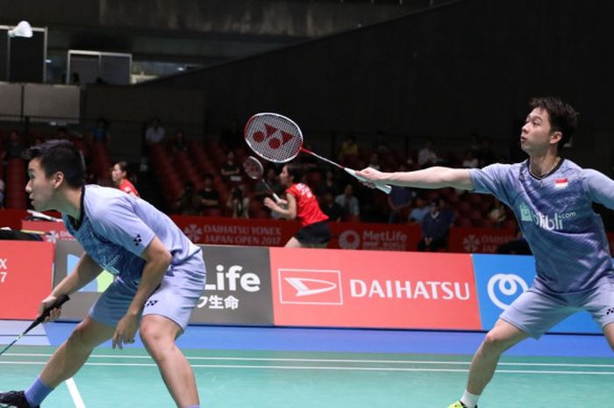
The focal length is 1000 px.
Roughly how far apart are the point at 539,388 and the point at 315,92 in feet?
48.6

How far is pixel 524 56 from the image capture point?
20.4 m

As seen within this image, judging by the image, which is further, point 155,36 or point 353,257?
point 155,36

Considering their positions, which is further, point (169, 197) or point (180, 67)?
point (180, 67)

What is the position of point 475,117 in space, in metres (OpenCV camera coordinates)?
(3.54, -1.82, 20.84)

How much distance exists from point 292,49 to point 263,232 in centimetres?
692

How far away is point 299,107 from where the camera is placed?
69.3ft

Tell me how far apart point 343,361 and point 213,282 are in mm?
2186

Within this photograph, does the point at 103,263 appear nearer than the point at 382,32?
Yes

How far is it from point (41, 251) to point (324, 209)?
22.2 ft

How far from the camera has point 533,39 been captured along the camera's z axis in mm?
20281

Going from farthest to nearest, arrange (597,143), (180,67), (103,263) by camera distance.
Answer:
(180,67), (597,143), (103,263)

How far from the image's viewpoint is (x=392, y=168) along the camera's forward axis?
750 inches

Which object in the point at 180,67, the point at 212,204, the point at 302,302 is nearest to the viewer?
the point at 302,302

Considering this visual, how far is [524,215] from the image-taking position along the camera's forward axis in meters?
4.87

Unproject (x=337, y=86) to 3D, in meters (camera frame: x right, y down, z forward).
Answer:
(0.64, -2.48, 21.03)

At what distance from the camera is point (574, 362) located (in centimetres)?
811

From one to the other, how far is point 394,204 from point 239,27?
893 centimetres

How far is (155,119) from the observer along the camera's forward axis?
19047 mm

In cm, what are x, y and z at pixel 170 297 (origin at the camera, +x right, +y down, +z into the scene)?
(-56, 38, 409)

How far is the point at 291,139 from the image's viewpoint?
21.8 feet

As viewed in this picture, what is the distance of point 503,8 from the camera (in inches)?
798

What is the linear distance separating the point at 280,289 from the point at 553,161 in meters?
5.02
